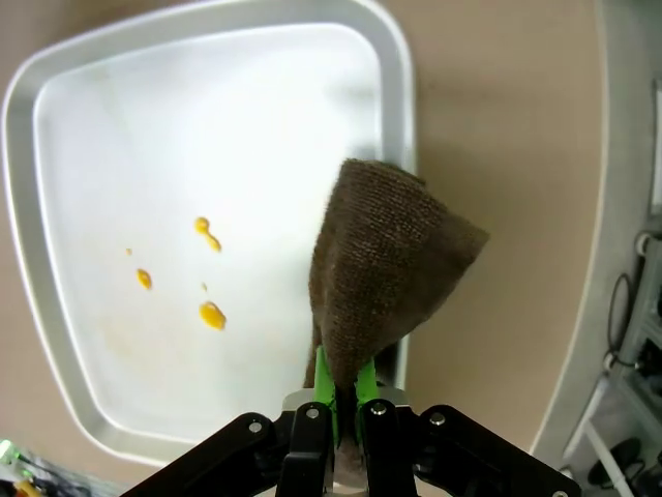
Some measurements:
**Question:** How far away does the spot at (x=190, y=351) sit from the point where this was shot?
**Answer:** 0.271 m

**Question:** What's farther from the viewpoint: the spot at (x=159, y=249) or the spot at (x=301, y=428)?
**Answer:** the spot at (x=159, y=249)

**Question:** From the camera, how far is the tray at (x=290, y=124)?
**Answer:** 0.215 m

**Question:** The spot at (x=554, y=346) — depth?
**Answer:** 0.252 m

**Question:** What's the depth to the spot at (x=419, y=367)?
**Answer:** 0.265 m

**Question:** Depth estimate for the spot at (x=152, y=359), please.
**Answer:** 0.278 m

